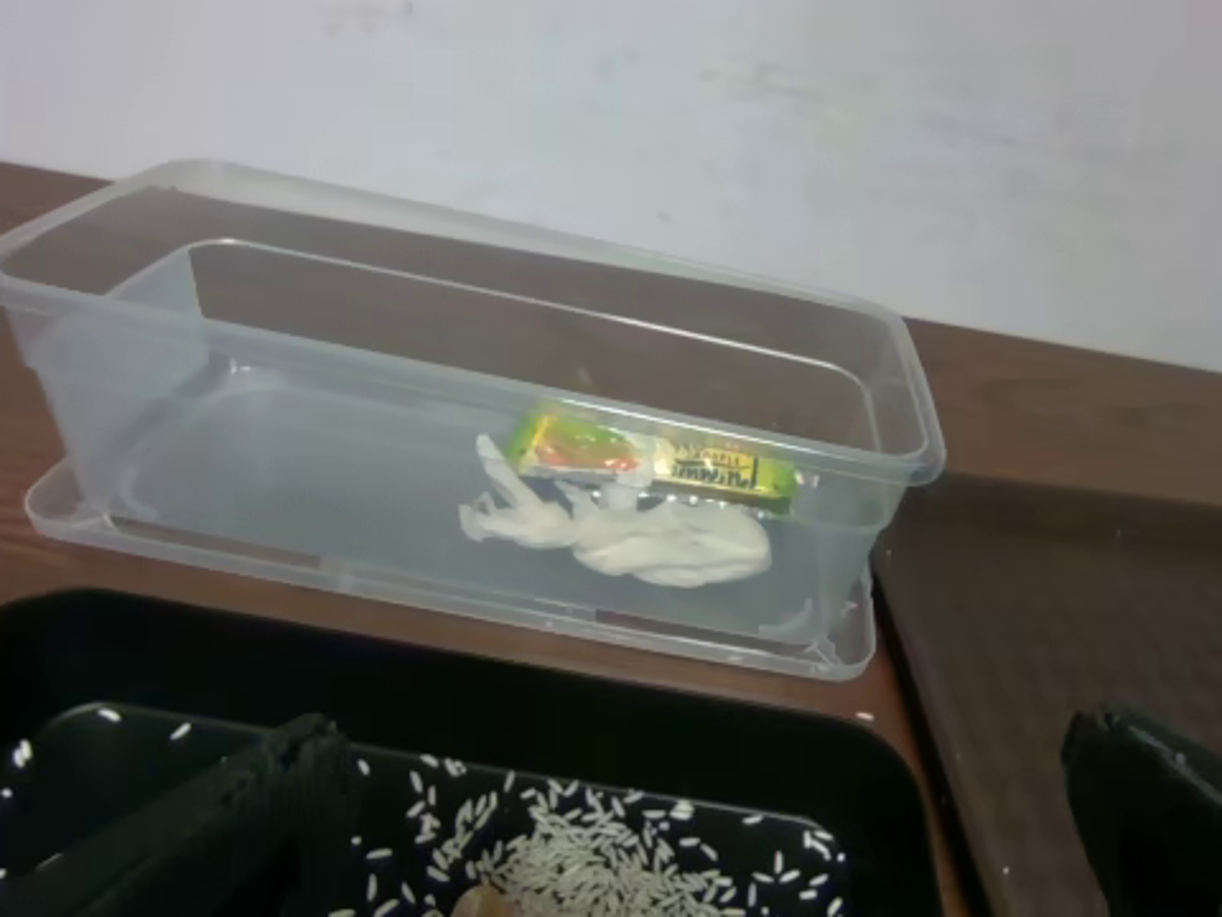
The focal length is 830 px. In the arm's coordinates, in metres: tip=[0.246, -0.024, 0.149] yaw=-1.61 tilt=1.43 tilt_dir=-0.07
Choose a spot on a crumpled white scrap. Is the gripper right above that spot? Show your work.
Crumpled white scrap: pixel (617, 531)
Where the gripper would land: below the picture
Offset right in the picture ≈ -0.006 m
Offset up in the picture ≈ 0.169 m
Picture right, in the arm's axes = (cos(yaw), sin(yaw)) = (cos(-1.61), sin(-1.61)) = (-0.039, -0.999)
Picture up, in the arm's axes = (-sin(yaw), cos(yaw)) = (0.999, -0.039)
Move = offset right * picture right + offset up * picture up = -0.006 * (-0.039, -0.999) + 0.169 * (0.999, -0.039) = (0.169, -0.001) m
Goal = tip + move = (0.246, -0.024) + (0.169, -0.001) = (0.415, -0.025) m
Distance to move = sqrt(0.169^2 + (-0.001)^2) = 0.169 m
Lined up (within 0.02 m)? 0.169 >= 0.02, so no
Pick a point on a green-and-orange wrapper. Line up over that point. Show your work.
Green-and-orange wrapper: pixel (645, 459)
Where the gripper would land: below the picture
Offset right in the picture ≈ -0.001 m
Offset up in the picture ≈ 0.162 m
Picture right, in the arm's axes = (cos(yaw), sin(yaw)) = (cos(-1.61), sin(-1.61)) = (-0.039, -0.999)
Picture up, in the arm's axes = (-sin(yaw), cos(yaw)) = (0.999, -0.039)
Move = offset right * picture right + offset up * picture up = -0.001 * (-0.039, -0.999) + 0.162 * (0.999, -0.039) = (0.162, -0.005) m
Goal = tip + move = (0.246, -0.024) + (0.162, -0.005) = (0.408, -0.029) m
Distance to move = sqrt(0.162^2 + (-0.005)^2) = 0.162 m
Lined up to begin with (within 0.02 m)? 0.162 >= 0.02, so no
